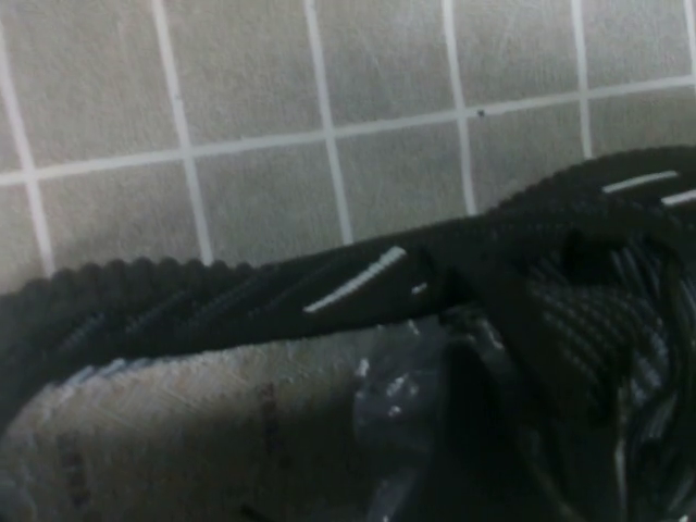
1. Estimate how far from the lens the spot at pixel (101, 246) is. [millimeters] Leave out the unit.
170
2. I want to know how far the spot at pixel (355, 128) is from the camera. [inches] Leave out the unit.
7.2
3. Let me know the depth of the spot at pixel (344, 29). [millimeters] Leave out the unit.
179
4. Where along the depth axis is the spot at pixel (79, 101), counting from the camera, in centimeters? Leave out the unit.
16.5
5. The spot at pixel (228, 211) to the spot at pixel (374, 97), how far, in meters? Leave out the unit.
0.051
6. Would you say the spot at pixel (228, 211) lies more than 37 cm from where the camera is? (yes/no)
No.
